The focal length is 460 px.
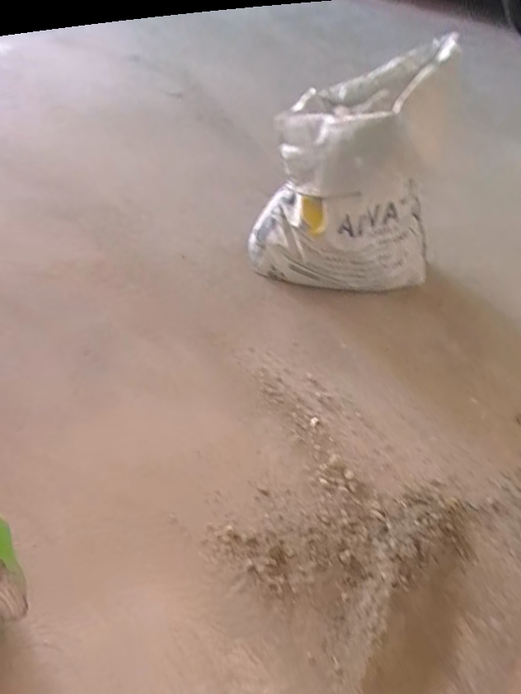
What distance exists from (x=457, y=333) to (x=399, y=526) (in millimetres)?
391

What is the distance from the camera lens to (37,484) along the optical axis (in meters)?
0.612

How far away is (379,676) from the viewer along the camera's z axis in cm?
48.4

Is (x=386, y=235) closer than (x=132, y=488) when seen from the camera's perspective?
No

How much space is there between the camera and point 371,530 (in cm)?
58.2

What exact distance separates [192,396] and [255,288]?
10.33 inches

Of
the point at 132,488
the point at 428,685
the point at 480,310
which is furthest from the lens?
the point at 480,310

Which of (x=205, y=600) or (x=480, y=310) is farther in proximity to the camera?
(x=480, y=310)

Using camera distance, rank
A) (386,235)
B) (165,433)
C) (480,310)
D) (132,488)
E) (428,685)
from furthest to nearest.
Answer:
(480,310)
(386,235)
(165,433)
(132,488)
(428,685)

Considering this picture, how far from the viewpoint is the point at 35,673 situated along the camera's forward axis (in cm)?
47.7

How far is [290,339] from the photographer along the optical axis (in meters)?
0.797

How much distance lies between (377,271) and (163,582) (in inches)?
22.46

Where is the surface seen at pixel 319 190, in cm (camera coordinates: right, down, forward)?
(8.9, -23.7, 70.0)

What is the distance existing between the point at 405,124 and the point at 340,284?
275mm

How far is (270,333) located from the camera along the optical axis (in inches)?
31.66

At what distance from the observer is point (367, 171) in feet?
2.142

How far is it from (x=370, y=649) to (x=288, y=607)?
0.315 feet

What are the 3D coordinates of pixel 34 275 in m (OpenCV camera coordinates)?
(-0.452, -0.143, 0.923)

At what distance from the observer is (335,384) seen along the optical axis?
0.733 meters

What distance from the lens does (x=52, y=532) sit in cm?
57.1

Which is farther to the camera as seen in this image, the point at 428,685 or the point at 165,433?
the point at 165,433

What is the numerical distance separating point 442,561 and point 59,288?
2.588ft

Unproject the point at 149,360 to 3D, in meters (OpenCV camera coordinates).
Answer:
(-0.181, 0.022, 0.755)
